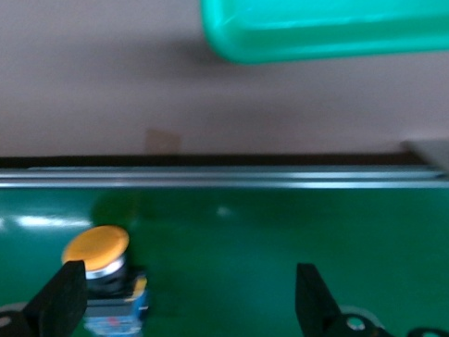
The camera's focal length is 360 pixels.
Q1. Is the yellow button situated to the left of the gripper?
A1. Yes

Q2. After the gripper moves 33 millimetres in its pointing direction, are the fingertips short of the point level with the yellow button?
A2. Yes

